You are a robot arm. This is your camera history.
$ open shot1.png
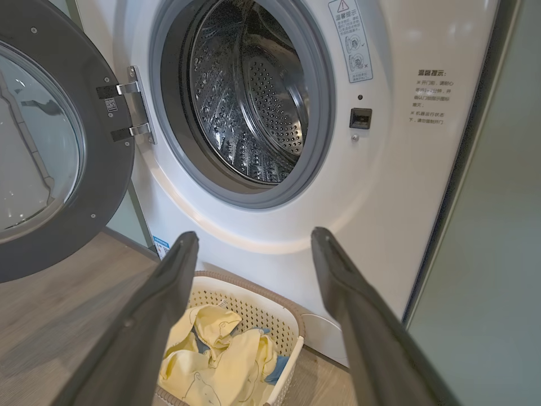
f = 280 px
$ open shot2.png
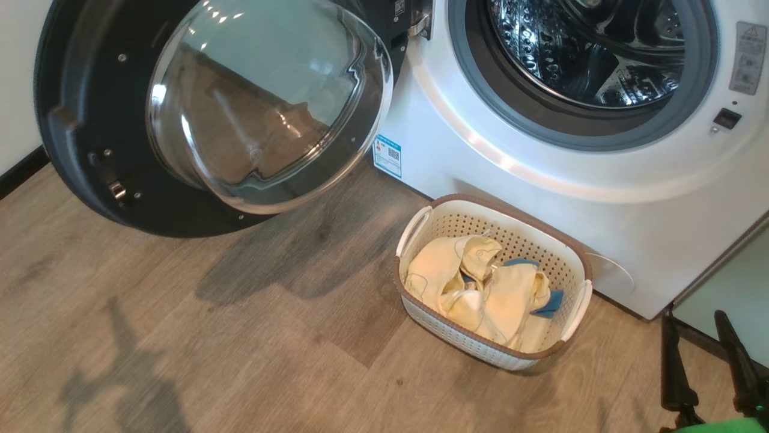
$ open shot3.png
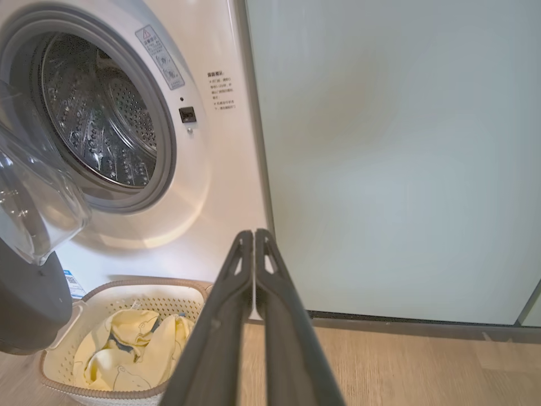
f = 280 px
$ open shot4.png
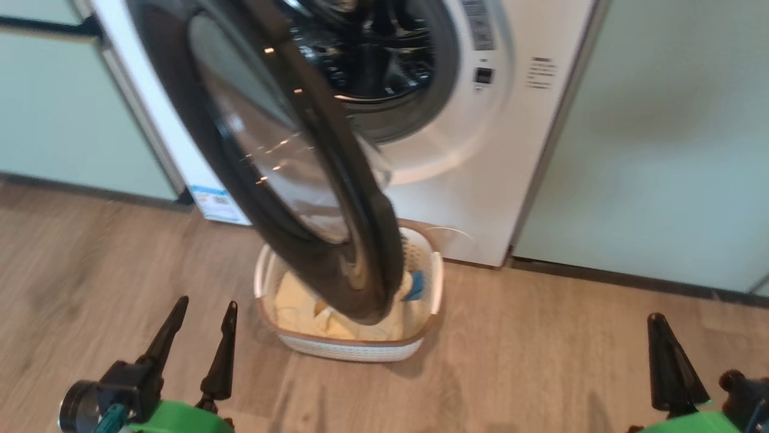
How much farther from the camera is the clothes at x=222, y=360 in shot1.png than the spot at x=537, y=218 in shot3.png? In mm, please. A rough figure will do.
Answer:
95 millimeters
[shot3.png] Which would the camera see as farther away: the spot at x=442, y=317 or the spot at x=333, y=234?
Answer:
the spot at x=442, y=317
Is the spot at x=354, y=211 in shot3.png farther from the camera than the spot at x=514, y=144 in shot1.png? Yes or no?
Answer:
yes
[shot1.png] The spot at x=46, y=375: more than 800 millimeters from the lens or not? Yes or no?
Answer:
no
